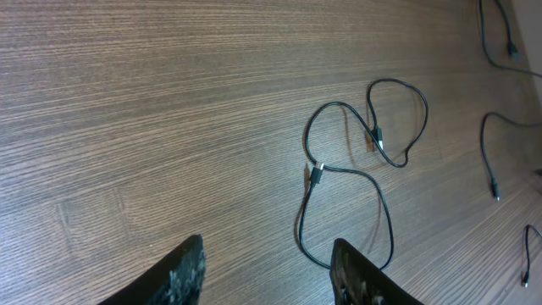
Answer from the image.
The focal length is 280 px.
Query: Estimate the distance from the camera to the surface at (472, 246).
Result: It's 44.2 cm away.
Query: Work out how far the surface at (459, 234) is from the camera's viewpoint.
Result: It's 42.8 cm away.
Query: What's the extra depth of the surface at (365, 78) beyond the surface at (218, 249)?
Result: Estimated 12.5 cm.
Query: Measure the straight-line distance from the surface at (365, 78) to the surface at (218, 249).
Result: It's about 28.3 cm.
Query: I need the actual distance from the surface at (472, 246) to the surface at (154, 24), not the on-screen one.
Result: roughly 54.4 cm
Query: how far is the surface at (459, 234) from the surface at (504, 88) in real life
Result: That's roughly 37.1 cm.
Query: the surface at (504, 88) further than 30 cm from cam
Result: Yes
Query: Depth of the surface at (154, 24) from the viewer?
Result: The surface at (154, 24) sits about 24.0 cm away.
